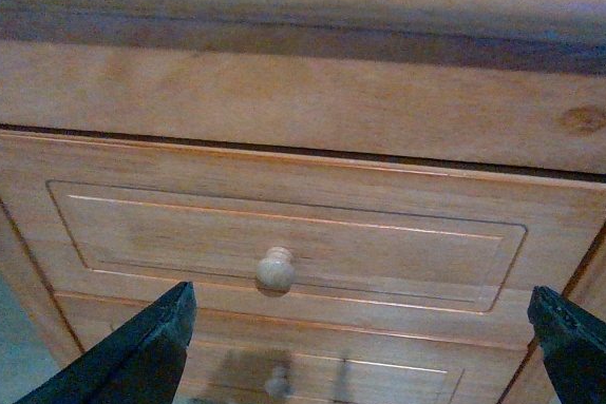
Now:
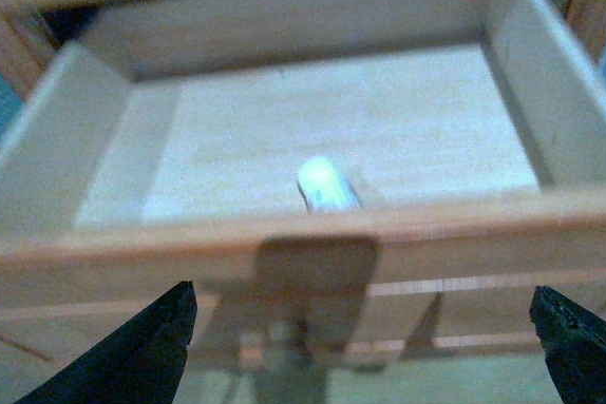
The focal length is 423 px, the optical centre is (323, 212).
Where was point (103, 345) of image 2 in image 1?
on the gripper
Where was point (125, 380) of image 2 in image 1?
on the gripper
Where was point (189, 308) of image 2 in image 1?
on the gripper
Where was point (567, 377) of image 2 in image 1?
on the gripper
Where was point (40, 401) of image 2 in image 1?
on the gripper
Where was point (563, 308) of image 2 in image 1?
on the gripper
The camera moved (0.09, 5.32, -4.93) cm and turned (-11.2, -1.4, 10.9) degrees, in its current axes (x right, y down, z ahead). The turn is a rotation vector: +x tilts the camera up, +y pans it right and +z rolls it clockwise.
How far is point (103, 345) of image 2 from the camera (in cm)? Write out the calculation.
Match in image 1: it moves with the camera, so can't triangulate
Depth ≈ 7.6 cm
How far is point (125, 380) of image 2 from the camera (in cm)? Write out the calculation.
Match in image 1: it moves with the camera, so can't triangulate
Depth ≈ 7.2 cm
